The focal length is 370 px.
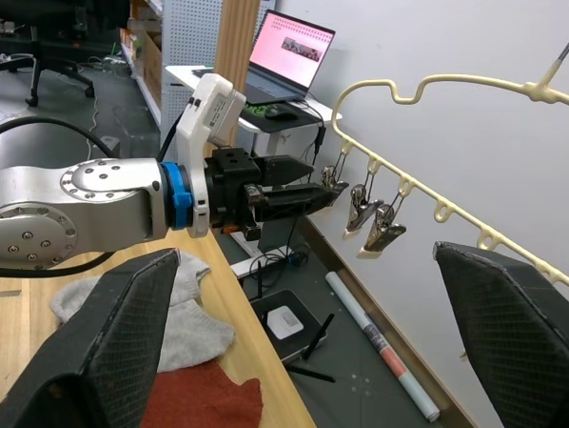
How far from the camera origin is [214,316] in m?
0.457

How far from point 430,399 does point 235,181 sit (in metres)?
1.120

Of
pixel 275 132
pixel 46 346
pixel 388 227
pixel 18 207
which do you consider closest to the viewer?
pixel 46 346

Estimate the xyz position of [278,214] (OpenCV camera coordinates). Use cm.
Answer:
(-0.5, 0.0, 30.8)

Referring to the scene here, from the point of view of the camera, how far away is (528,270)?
0.252 feet

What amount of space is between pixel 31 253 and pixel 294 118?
3.248ft

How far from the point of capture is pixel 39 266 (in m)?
0.229

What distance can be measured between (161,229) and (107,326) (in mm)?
213

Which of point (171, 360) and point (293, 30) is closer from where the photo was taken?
point (171, 360)

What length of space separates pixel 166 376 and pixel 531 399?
38.1cm

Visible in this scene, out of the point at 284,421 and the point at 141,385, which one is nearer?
the point at 141,385

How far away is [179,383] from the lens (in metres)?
0.380

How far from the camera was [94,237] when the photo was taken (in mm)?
240

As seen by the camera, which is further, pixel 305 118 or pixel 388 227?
pixel 305 118

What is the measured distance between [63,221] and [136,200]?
0.045m

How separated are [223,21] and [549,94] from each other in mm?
435

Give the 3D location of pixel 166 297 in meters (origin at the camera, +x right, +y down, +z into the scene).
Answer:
(-0.031, 0.022, 0.098)

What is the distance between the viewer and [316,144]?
119.0 cm

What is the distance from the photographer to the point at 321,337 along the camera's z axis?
1.052m

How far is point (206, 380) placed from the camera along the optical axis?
1.278 ft

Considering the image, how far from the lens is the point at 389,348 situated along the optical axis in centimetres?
120.8

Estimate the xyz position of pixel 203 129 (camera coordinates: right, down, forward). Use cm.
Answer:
(-5.7, -6.0, 26.2)

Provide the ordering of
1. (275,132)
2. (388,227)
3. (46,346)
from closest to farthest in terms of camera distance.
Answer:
(46,346)
(388,227)
(275,132)
